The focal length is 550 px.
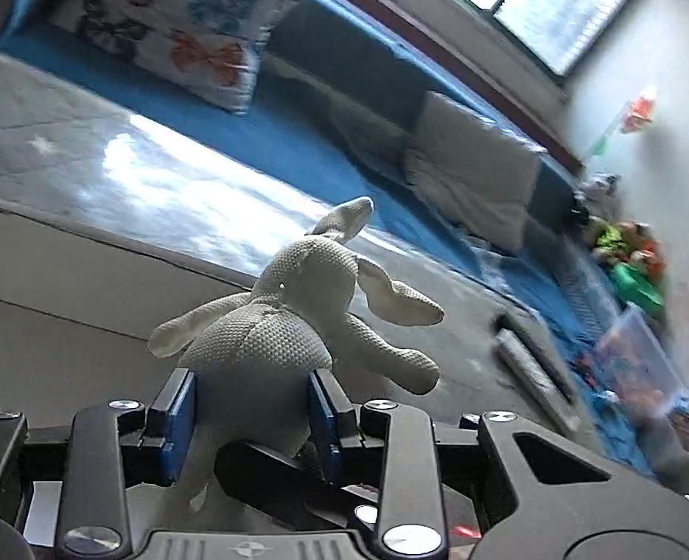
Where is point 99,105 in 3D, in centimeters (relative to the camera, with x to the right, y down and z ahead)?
(-23.3, -16.9, 47.1)

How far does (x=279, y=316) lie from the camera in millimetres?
162

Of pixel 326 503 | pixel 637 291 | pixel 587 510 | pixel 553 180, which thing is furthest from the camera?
pixel 553 180

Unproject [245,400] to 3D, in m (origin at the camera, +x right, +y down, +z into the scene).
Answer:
(-0.027, 0.033, 0.147)

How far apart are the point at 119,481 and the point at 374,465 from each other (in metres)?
0.051

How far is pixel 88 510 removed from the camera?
2.54 inches

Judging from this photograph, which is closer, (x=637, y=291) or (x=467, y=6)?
(x=637, y=291)

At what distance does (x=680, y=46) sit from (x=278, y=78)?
82.40 inches

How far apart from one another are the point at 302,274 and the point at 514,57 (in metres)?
2.849

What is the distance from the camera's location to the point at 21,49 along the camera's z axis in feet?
3.211

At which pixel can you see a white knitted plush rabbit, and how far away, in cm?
[292,314], 16.7 cm

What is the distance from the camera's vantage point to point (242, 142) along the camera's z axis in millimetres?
1355

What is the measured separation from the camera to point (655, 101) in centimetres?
231.5

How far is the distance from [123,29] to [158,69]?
146mm

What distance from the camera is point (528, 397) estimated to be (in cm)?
63.4

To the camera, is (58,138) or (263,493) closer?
(263,493)

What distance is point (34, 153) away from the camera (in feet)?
1.207

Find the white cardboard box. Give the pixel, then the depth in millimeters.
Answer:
[43,278], 260 millimeters

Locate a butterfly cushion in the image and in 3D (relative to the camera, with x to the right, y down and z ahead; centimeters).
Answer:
(174,26), at (-44.0, -68.0, 130.6)

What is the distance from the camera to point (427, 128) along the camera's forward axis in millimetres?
1947
